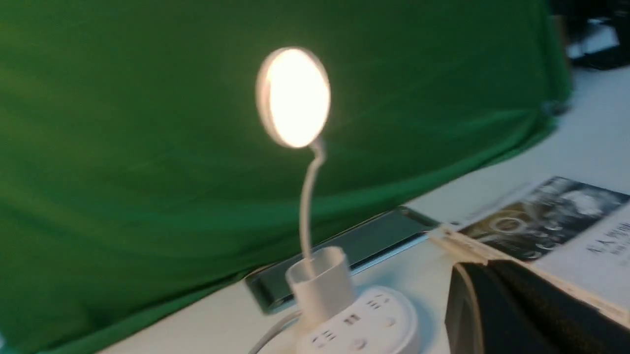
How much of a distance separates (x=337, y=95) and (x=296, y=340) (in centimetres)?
32.5

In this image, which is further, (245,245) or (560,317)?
(245,245)

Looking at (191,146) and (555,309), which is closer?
(555,309)

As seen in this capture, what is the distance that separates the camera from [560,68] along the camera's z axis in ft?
2.481

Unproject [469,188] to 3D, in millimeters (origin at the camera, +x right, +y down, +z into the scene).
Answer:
(223, 9, 652)

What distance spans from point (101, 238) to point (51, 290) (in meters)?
0.087

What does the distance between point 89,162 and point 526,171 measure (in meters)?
0.582

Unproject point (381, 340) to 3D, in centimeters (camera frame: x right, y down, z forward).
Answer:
(6.0, 14.8, 41.4)

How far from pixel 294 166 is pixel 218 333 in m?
0.240

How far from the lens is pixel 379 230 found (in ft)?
2.092

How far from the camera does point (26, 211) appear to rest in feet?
1.681

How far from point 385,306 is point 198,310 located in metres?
0.268

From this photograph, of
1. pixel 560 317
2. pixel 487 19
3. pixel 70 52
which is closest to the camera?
pixel 560 317

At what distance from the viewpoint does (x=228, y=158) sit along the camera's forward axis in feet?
1.921

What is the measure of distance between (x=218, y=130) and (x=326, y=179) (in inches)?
6.74

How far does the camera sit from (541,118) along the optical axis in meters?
0.752

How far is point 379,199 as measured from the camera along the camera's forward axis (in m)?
0.678

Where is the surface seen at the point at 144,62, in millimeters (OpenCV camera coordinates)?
(-199, -139, 517)

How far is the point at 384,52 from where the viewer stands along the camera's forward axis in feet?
2.050

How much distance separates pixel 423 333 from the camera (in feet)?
1.473

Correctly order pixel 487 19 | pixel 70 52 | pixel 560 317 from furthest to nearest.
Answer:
pixel 487 19
pixel 70 52
pixel 560 317

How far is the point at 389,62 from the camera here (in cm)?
63.2

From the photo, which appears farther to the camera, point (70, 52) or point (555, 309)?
point (70, 52)
